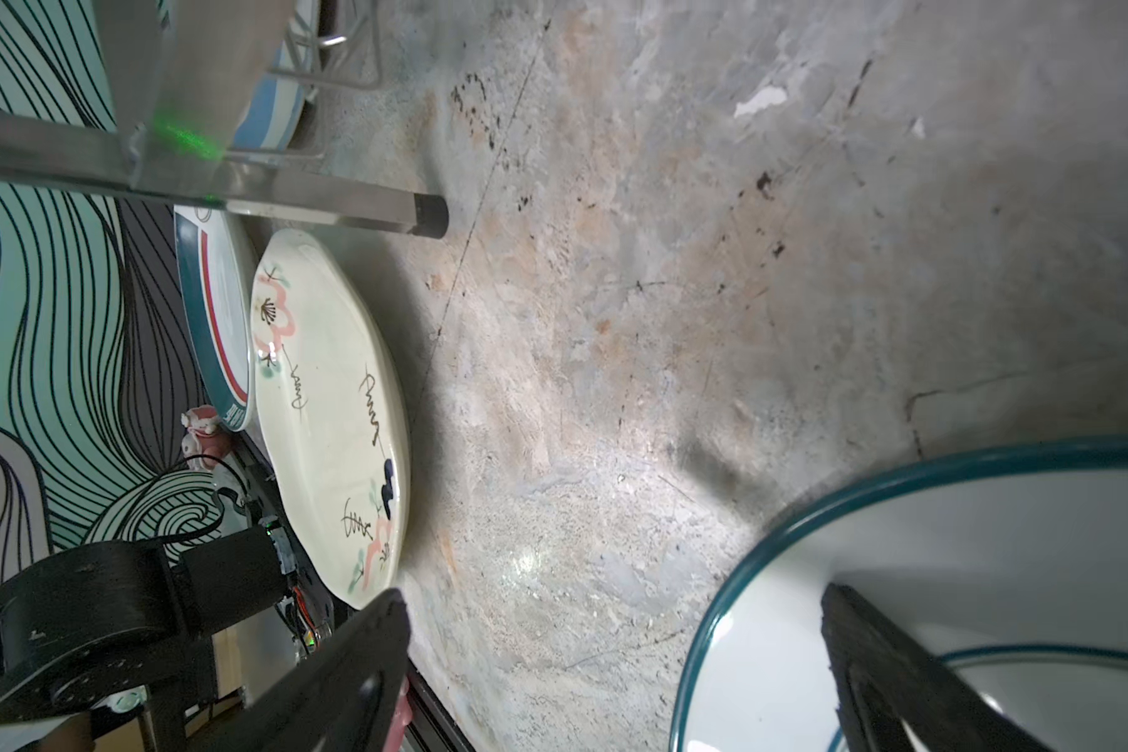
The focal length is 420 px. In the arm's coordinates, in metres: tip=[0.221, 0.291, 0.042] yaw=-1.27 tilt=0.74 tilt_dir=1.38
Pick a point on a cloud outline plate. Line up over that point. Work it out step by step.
Cloud outline plate: pixel (971, 553)
Going straight down, the gripper lands at: (685, 542)
Offset right in the image ≈ 0.061 m
Offset up in the image ≈ 0.021 m (measured parallel to the ground, though from here the point appears below the landing spot)
Image right, in the arm's axes = (cos(yaw), sin(yaw)) = (cos(-1.27), sin(-1.27)) = (0.296, -0.955)
Image up, in the arm's axes = (-sin(yaw), cos(yaw)) = (0.955, 0.296)
Move = offset right · image right + offset up · image up = 0.061 · (0.296, -0.955) + 0.021 · (0.955, 0.296) = (0.038, -0.052) m
Target = tip + move = (0.221, 0.291) + (0.038, -0.052) = (0.259, 0.239) m
Distance to move = √(0.038² + (-0.052)²) = 0.064 m
Lined up before the move (within 0.02 m)? 0.064 ≥ 0.02, so no
